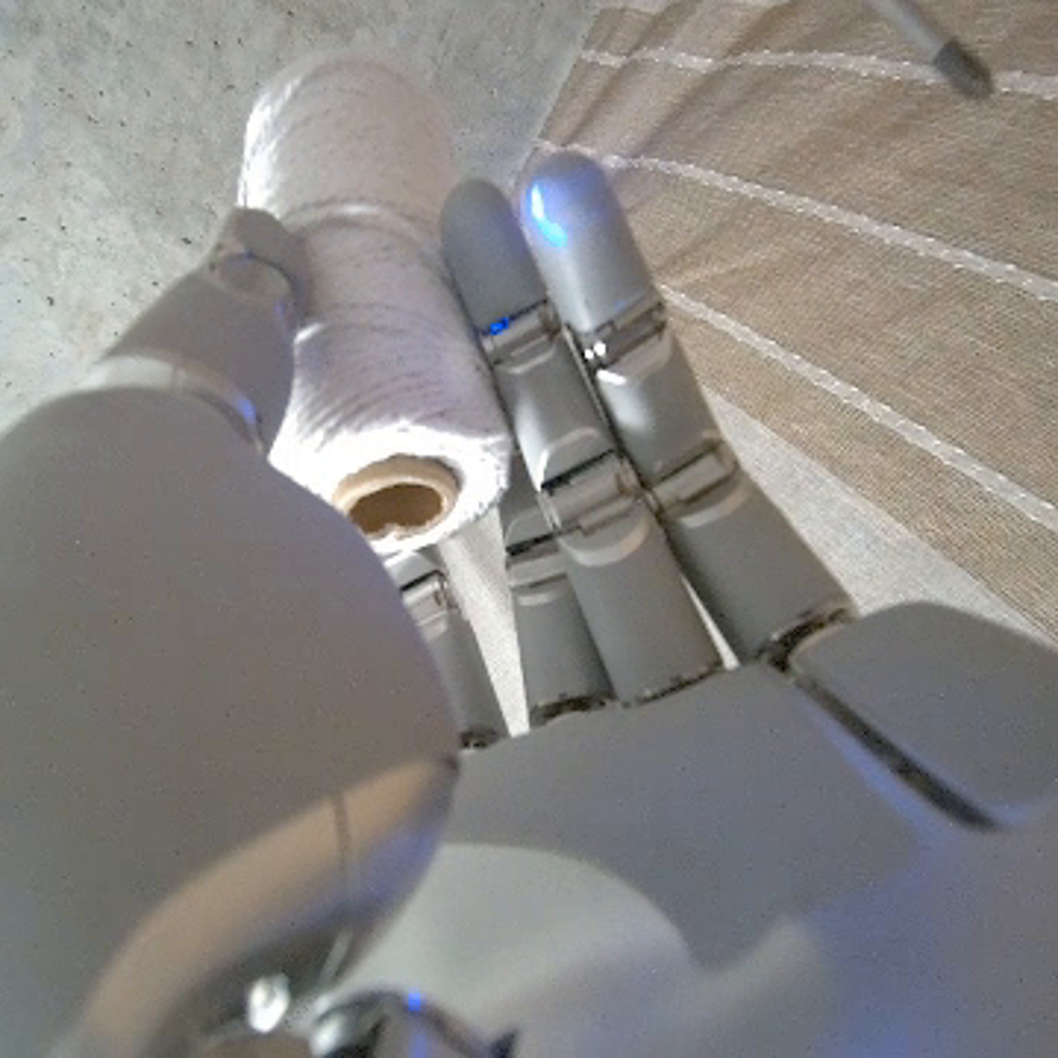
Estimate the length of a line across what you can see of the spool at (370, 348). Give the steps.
Actual span ≈ 10.8 cm
Endpoints: (310, 64), (412, 547)
Span in the image = √((412 − 310)² + (547 − 64)²) = 494 px
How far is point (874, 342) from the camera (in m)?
0.518
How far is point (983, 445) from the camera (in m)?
0.450
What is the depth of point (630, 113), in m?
0.789
